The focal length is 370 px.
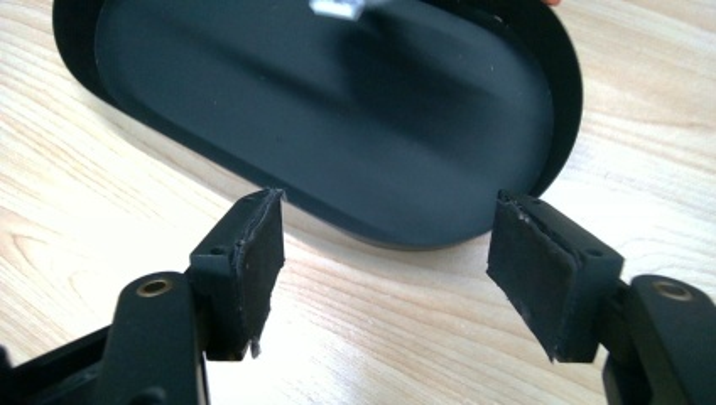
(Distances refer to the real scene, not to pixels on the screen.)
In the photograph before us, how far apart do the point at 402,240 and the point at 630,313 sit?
126mm

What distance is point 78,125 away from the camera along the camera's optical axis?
225 mm

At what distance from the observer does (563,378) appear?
0.554 feet

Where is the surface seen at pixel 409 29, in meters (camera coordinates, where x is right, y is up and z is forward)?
(0.030, 0.100, 0.212)

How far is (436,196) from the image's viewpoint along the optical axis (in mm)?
191

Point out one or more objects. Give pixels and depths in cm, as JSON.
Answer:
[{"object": "black oval tray", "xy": [338, 127], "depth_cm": 20.4}]

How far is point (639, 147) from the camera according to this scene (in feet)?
0.618

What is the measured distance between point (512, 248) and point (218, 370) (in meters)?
0.161

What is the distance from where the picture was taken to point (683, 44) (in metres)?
0.198

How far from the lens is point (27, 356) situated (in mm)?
196

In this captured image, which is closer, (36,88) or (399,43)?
(399,43)

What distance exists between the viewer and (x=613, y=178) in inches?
7.33

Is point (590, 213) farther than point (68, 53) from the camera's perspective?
No

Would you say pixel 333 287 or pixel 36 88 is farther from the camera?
pixel 36 88

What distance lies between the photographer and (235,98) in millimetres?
214

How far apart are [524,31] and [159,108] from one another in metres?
0.215

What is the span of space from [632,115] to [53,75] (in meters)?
0.346

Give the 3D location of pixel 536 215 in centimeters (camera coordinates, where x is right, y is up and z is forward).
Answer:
(4.1, -0.3, 8.4)
